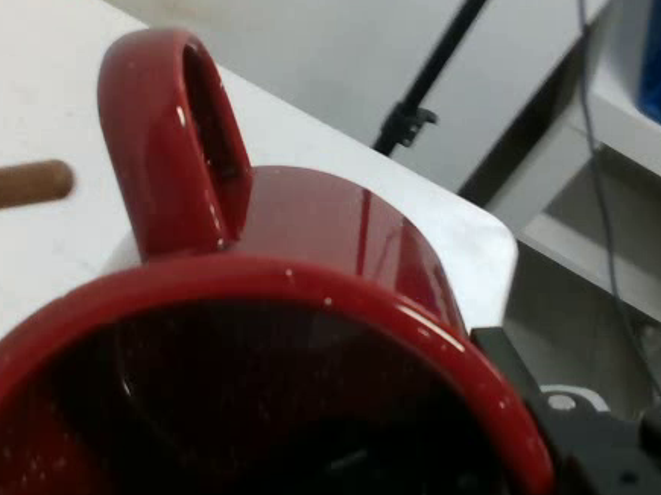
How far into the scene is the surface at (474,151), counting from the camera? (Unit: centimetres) Approximately 119 cm.
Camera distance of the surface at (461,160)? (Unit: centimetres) I'd estimate 121 cm.
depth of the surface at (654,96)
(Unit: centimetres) Roughly 111 cm.
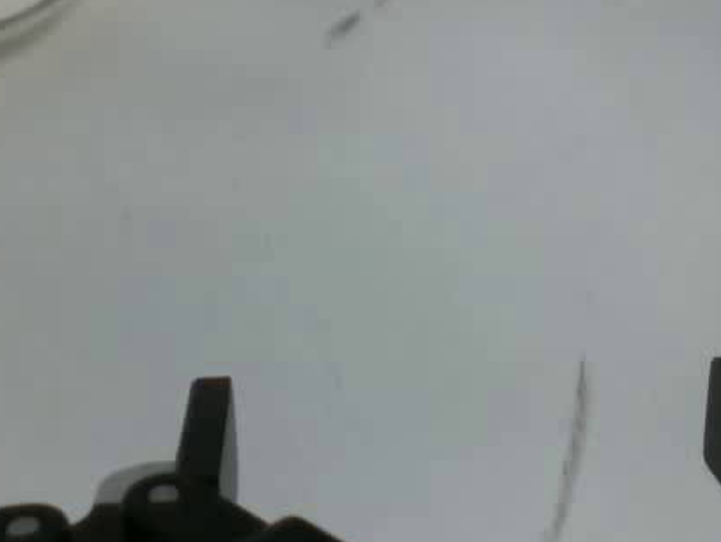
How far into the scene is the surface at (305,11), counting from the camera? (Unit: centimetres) Approximately 51 cm.
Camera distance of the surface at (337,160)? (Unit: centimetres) I'd estimate 47 cm.
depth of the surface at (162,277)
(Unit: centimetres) Roughly 43 cm.
